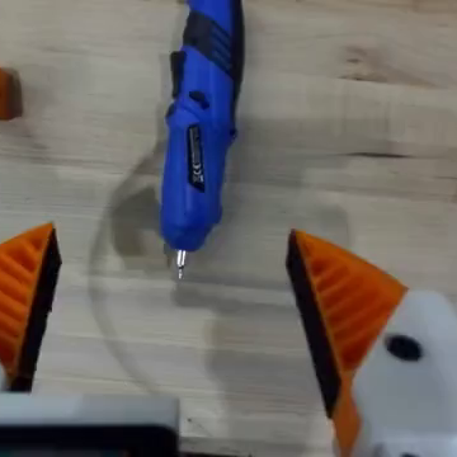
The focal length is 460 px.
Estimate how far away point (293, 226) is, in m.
0.390
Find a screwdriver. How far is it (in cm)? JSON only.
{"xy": [203, 127], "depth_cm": 34.0}
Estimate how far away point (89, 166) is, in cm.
38.4
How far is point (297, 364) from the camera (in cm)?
40.6
